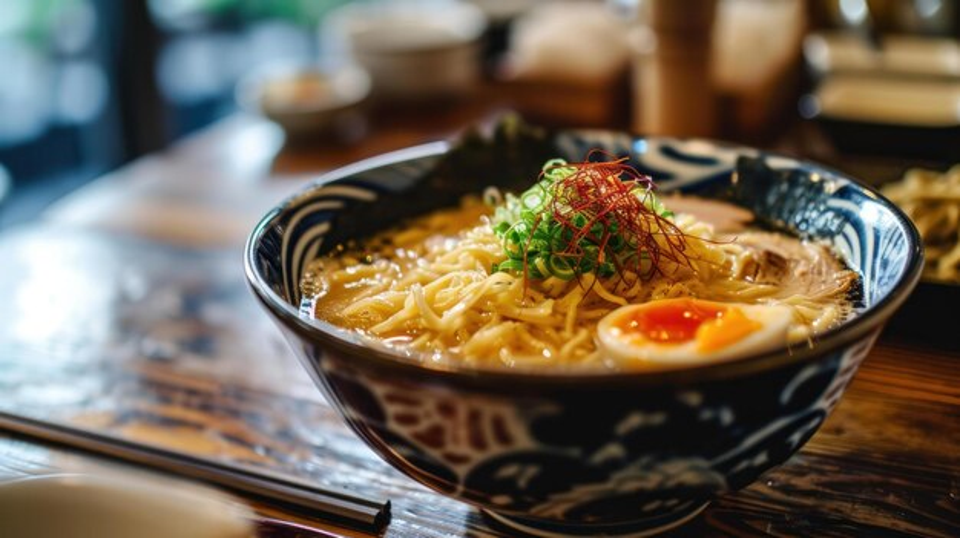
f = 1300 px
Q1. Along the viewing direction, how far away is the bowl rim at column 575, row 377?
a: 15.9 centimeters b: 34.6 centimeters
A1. b

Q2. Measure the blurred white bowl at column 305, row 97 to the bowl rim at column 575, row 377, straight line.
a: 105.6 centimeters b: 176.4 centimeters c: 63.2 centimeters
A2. c

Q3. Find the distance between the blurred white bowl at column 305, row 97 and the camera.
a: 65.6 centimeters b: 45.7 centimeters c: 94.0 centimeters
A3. c

